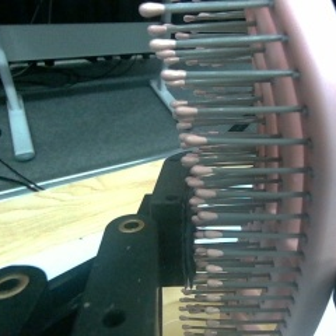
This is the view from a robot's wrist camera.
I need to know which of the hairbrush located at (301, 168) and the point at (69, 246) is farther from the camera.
The point at (69, 246).

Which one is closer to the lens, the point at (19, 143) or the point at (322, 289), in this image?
The point at (322, 289).

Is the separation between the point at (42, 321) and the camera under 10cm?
Yes.

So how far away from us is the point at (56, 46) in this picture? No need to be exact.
Approximately 146cm.

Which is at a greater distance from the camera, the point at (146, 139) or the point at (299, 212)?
The point at (146, 139).

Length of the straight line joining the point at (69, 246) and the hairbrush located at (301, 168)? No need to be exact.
Approximately 26cm.

